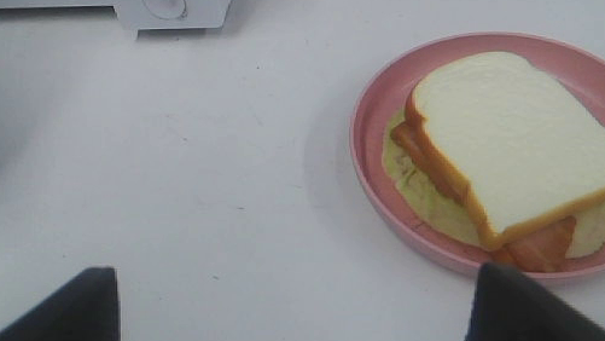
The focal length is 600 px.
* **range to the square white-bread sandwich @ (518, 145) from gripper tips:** 29.0 cm.
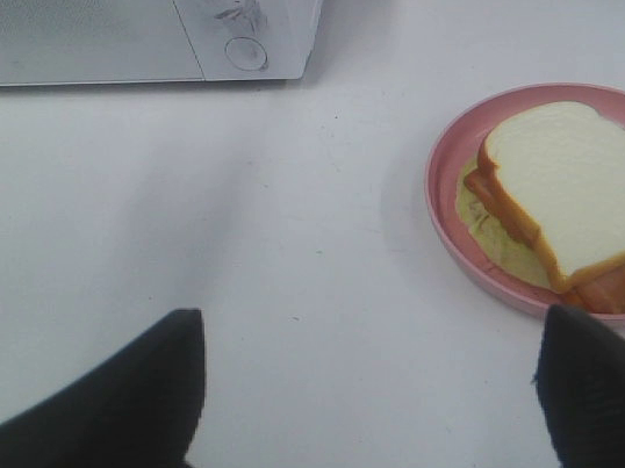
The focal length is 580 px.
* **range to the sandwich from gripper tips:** 29.0 cm.
